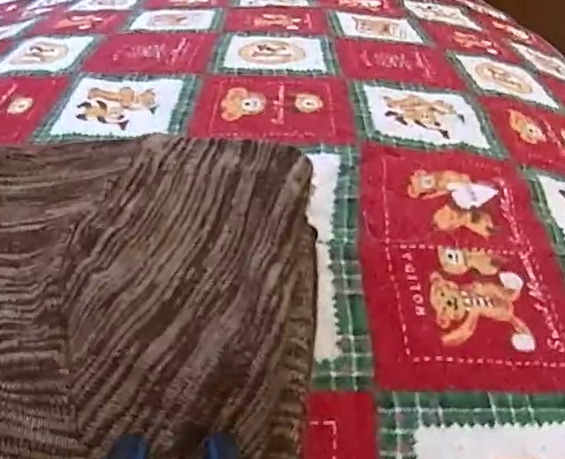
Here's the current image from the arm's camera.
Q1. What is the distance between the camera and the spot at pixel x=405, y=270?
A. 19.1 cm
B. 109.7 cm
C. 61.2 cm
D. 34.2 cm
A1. A

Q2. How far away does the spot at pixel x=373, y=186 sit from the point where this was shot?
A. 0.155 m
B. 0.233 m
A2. B

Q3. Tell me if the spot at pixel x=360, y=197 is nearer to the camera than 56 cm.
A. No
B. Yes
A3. B

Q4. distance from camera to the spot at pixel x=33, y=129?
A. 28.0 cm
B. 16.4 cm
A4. A

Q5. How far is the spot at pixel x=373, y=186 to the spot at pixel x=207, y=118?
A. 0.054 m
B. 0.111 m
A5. B

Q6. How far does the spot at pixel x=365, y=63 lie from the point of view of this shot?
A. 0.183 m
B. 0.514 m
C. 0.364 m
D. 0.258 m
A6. C

